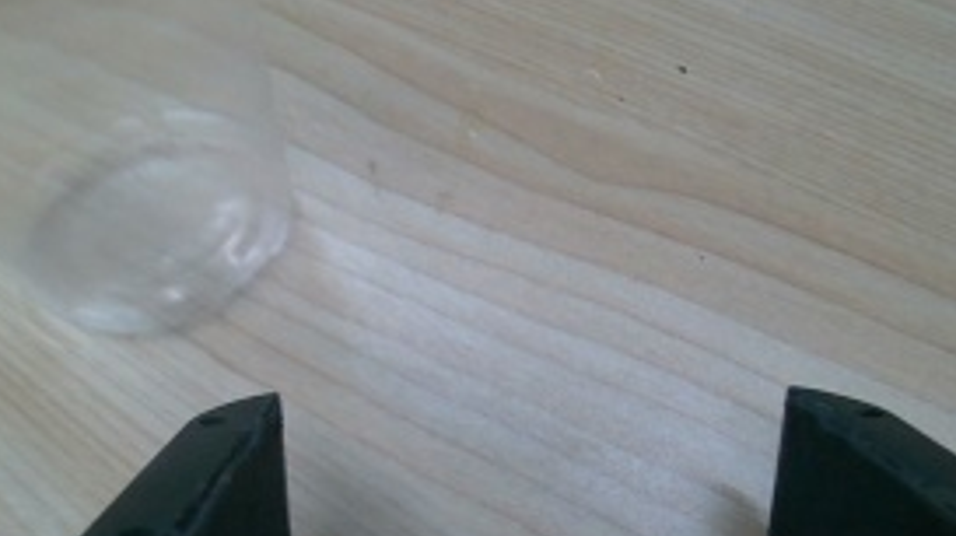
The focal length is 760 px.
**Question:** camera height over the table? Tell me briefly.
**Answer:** It's 10.3 centimeters up.

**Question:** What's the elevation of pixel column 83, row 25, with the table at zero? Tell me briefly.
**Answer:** Its height is 0.0 centimeters.

